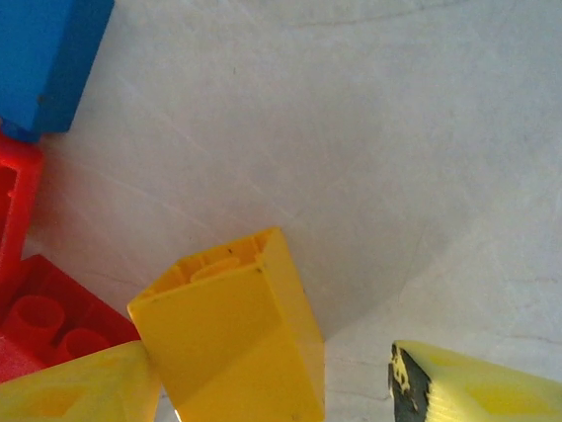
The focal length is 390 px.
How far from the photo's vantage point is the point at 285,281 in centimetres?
9.3

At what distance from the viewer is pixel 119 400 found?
0.070m

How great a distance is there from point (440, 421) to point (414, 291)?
42mm

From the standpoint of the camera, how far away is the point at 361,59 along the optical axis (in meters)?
0.096

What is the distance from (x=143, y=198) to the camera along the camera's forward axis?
10.9 cm

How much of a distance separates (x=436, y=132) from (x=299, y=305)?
0.180 ft

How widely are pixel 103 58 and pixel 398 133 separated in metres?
0.080

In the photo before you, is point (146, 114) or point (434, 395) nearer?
point (434, 395)

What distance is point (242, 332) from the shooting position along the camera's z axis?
0.265 feet

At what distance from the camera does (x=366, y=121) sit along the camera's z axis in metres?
0.099

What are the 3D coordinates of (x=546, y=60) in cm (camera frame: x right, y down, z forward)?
(6.2, -3.5, 9.2)

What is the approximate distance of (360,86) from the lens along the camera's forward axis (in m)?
0.097

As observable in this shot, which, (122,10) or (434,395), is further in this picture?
(122,10)

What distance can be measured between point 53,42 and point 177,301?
0.217ft

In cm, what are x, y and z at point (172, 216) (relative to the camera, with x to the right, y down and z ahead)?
(-3.1, 0.2, 10.9)

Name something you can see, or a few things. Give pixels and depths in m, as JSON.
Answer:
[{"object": "red brick", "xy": [15, 332], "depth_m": 0.089}, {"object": "yellow brick", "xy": [232, 347], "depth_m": 0.081}]

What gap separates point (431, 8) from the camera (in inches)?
3.63
